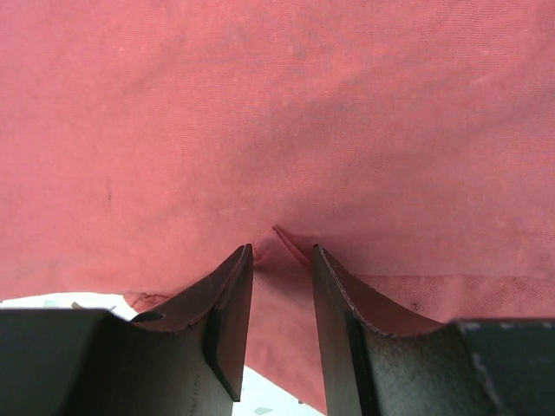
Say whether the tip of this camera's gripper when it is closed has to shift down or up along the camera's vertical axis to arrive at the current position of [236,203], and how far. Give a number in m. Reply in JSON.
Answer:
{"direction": "up", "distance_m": 0.023}

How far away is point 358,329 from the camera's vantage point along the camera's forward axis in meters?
0.061

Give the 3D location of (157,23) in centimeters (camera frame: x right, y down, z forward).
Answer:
(-5.6, -8.3, 14.8)

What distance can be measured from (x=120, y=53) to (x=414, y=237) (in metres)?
0.157

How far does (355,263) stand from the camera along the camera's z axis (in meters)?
0.155

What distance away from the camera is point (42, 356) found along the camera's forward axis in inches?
1.22

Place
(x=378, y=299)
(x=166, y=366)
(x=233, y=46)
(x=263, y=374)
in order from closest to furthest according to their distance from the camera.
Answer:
(x=166, y=366) < (x=378, y=299) < (x=233, y=46) < (x=263, y=374)

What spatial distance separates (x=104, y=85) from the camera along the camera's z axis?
0.164 m

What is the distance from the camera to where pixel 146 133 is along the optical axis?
0.541 feet

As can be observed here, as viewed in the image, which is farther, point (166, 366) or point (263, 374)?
point (263, 374)

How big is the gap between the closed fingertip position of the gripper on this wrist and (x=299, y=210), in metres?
0.022

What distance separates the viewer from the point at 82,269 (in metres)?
0.203

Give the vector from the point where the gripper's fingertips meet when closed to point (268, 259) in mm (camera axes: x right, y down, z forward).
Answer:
(-6, 4, 15)

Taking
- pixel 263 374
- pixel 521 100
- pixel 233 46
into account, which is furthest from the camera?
pixel 263 374

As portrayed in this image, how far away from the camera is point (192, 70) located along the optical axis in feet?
0.492

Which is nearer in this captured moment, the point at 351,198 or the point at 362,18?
the point at 362,18

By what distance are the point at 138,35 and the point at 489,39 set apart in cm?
14.3

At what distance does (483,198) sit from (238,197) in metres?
0.104

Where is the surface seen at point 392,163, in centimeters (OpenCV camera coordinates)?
(4.4, -2.0, 13.9)

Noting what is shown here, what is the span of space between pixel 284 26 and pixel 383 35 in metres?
0.039

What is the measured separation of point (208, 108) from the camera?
0.153 metres

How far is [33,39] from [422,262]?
0.703ft

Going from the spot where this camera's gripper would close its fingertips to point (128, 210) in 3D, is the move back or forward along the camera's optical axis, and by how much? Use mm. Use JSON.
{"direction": "forward", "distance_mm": 32}

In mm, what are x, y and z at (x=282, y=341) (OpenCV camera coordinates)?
(-1, 67, 178)

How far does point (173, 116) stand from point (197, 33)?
3.8 centimetres

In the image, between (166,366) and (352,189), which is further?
(352,189)

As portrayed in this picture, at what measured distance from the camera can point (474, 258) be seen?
0.141 m
